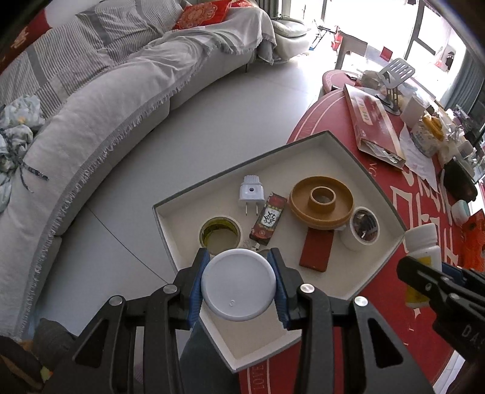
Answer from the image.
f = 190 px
Q: A gripper starting at the camera moves straight at a fixed speed. Which of the white bottle @ (239,286) or the white plug takes more time to reach?
A: the white plug
Q: Would shoving the flat red box @ (317,249) rightward bring it closer to the middle of the picture?
A: no
Q: Would the white plug need a longer hook than the white bottle @ (239,286) to pull it in to the camera?
A: yes
Q: Rotating the picture 90 degrees counterclockwise, which would sit farther right, the white plug or the white bottle @ (239,286)?
A: the white bottle
Q: Of two statements, 'the cream tray @ (358,169) is left of the centre' and 'the cream tray @ (358,169) is right of the centre', which is true, the first or the second?
A: the second
Q: In a Cartesian frame with y pointing up over the image, would subtracting the y of the white bottle @ (239,286) from the y of the white plug give a negative or positive number?
A: positive
